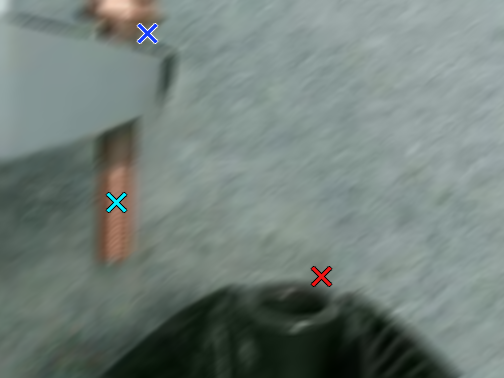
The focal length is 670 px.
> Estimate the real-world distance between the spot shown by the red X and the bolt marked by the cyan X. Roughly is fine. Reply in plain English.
I get 8 cm.
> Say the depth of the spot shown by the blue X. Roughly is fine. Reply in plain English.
It's about 35 cm away.
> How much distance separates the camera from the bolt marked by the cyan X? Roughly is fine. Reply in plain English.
Around 18 cm.
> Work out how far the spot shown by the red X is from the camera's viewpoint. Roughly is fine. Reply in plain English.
24 cm from the camera.
